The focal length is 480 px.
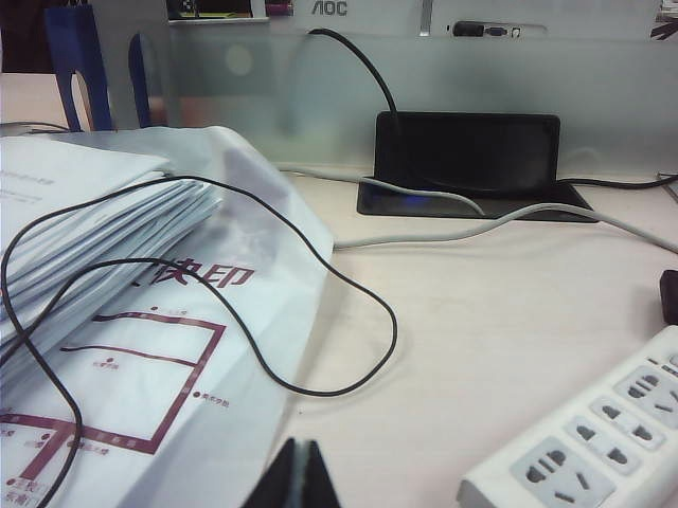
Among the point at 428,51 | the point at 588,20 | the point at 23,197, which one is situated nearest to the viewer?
the point at 23,197

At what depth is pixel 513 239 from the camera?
1.593 feet

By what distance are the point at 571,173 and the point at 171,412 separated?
1.927ft

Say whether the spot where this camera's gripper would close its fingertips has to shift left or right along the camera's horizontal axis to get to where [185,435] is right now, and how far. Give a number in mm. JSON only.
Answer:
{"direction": "left", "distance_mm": 76}

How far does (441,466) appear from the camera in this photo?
0.867 feet

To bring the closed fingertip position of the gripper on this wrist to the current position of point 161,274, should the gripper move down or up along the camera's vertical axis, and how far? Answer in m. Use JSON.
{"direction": "up", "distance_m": 0.023}

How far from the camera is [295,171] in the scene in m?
0.64

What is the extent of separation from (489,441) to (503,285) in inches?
6.62

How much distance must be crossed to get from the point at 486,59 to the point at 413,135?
0.12 metres

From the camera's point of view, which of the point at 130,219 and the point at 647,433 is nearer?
the point at 647,433

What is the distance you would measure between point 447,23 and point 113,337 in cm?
64.7

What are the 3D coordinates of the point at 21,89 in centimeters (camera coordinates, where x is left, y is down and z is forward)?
(63.9, -32.5, 94.3)

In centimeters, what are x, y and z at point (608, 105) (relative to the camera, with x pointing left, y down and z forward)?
(-32.4, -18.7, 60.2)

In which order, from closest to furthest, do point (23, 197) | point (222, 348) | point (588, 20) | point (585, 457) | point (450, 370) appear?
point (585, 457)
point (222, 348)
point (450, 370)
point (23, 197)
point (588, 20)

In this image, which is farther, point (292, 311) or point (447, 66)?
point (447, 66)

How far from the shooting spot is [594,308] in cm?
38.8

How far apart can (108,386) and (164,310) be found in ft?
0.22

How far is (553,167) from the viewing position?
604mm

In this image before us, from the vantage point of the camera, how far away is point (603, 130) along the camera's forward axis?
2.029ft

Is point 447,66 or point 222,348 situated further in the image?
point 447,66

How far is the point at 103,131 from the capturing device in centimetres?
49.5

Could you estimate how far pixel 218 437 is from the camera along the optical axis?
261 mm

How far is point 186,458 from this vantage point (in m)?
0.25

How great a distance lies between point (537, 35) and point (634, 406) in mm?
607

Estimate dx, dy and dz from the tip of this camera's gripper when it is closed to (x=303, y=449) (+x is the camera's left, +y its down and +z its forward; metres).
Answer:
(0.016, 0.071, 0.175)

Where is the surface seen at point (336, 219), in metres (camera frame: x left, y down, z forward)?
(0.013, -0.039, 0.523)

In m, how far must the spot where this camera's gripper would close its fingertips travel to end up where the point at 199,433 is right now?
0.19
